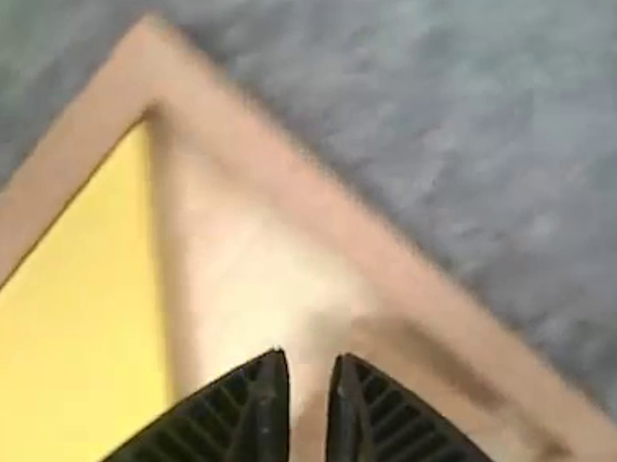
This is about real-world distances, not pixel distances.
Measure the straight-line distance from point [361, 343] to point [136, 203]. Roughly is fine.
2 inches
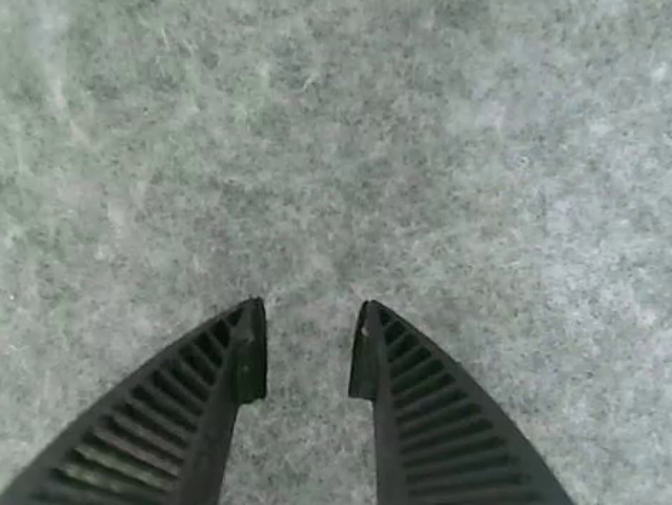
Measure the straight-line distance from point [16, 315] to point [360, 301]. Roughly is fine.
3 inches
